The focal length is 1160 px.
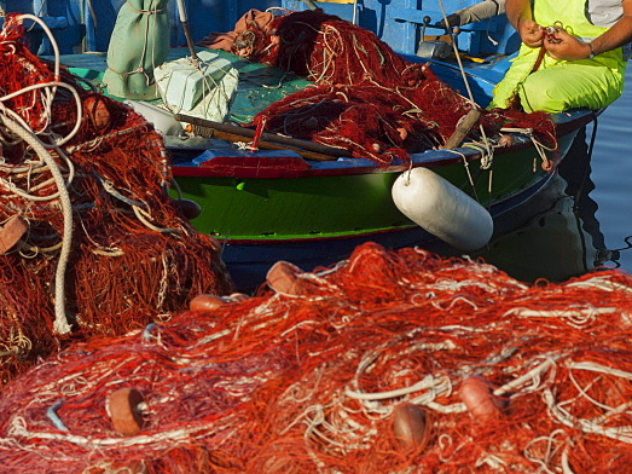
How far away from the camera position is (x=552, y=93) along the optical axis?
26.5 feet

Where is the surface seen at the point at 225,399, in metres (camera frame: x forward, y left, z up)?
(3.19, 0.25, -0.44)

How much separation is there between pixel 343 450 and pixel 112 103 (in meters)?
1.95

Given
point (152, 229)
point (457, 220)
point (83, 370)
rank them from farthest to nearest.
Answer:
point (457, 220)
point (152, 229)
point (83, 370)

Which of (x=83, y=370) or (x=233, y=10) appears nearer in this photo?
(x=83, y=370)

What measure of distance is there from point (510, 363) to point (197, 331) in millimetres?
1072

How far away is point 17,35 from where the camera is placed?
424cm

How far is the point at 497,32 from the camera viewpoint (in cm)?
1044

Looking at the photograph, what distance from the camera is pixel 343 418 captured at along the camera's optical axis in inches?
116

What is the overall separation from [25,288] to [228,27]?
6.65m

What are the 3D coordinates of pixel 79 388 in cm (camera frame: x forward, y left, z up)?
(345, 70, -45)

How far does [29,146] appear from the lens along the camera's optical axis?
4.09 meters

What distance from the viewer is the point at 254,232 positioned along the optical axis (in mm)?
7165

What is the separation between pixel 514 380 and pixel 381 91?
16.4 ft

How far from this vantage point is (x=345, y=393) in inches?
118

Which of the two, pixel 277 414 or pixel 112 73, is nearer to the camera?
pixel 277 414

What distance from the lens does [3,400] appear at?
3563 mm

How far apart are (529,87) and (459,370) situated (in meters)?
5.47

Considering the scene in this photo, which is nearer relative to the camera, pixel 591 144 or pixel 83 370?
pixel 83 370

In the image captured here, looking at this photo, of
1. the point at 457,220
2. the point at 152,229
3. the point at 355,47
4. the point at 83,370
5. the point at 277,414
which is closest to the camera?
the point at 277,414

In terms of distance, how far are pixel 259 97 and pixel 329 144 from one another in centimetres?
147

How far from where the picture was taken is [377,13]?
426 inches

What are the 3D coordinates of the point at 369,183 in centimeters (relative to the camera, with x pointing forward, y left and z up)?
(715, -33, 33)
